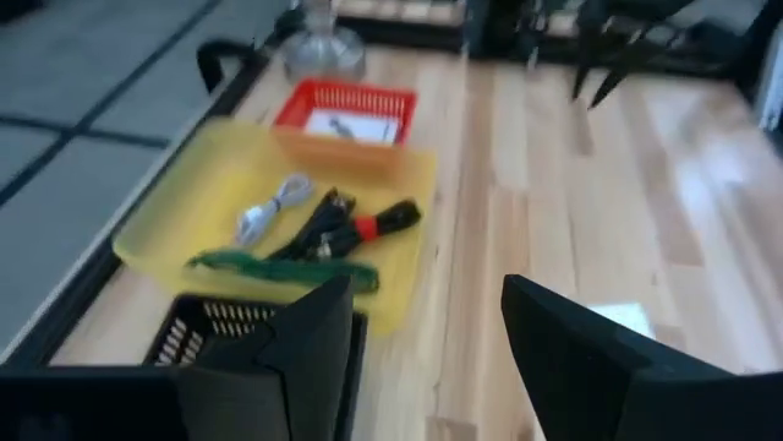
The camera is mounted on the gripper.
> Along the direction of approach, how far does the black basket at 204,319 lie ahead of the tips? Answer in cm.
Roughly 18.0 cm.
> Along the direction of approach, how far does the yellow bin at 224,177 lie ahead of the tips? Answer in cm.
Roughly 34.8 cm.
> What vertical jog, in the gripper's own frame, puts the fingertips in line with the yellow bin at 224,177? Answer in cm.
4.9 cm down.
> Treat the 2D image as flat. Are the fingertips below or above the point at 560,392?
Above.
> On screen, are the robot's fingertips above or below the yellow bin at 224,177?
Below.
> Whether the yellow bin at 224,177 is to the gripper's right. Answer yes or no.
No.
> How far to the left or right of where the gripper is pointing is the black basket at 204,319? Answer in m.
0.166 m to the left.
